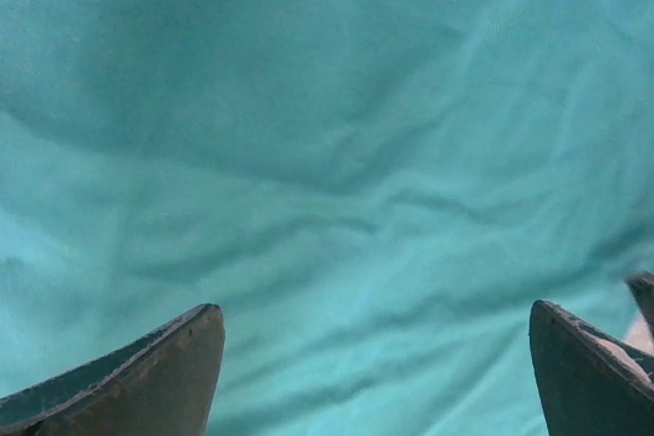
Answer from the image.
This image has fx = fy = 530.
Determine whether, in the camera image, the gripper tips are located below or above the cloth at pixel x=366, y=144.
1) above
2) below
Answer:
2
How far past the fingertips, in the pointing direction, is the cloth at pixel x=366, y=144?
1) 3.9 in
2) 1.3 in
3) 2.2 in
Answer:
1
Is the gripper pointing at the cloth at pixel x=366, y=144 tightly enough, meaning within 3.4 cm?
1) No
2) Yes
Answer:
2
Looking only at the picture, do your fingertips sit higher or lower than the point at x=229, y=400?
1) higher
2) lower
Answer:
1
